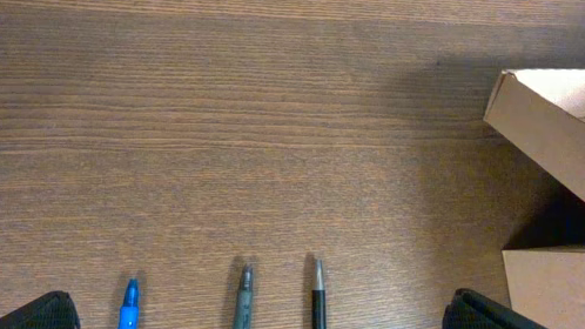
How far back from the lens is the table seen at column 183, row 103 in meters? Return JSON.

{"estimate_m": 0.269}

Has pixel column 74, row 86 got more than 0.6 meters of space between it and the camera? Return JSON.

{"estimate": false}

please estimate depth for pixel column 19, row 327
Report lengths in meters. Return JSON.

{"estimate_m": 0.070}

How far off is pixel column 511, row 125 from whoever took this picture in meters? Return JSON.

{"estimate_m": 0.280}

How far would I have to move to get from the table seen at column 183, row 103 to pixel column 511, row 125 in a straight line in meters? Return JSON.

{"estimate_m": 0.233}

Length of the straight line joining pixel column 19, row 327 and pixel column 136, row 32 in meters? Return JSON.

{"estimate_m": 0.248}

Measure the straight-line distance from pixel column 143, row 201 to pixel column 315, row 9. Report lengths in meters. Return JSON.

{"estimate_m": 0.196}

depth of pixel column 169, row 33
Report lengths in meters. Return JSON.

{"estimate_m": 0.278}

